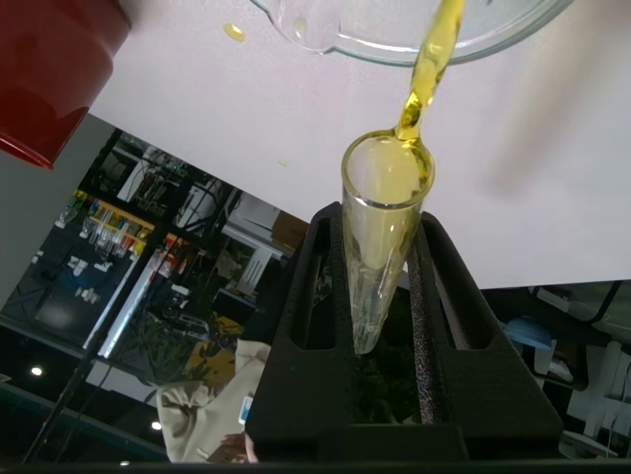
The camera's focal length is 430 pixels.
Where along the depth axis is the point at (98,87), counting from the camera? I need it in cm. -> 23 cm
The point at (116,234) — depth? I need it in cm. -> 222 cm
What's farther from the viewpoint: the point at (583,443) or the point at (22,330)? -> The point at (22,330)
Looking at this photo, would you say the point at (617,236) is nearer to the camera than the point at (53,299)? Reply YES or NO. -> YES
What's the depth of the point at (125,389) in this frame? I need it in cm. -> 360 cm
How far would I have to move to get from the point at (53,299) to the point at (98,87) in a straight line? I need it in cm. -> 445 cm
